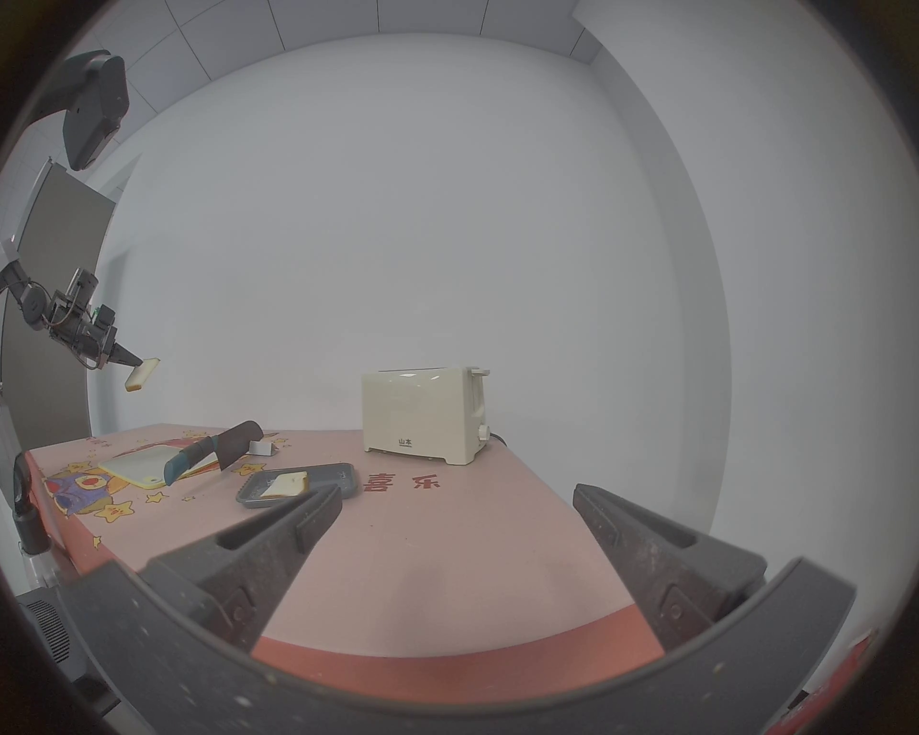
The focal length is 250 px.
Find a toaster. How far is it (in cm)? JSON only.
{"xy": [429, 412], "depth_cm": 40.1}
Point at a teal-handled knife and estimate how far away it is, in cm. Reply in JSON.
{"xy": [244, 432], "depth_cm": 39.3}
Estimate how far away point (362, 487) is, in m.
0.313
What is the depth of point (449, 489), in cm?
31.1
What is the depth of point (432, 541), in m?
0.205
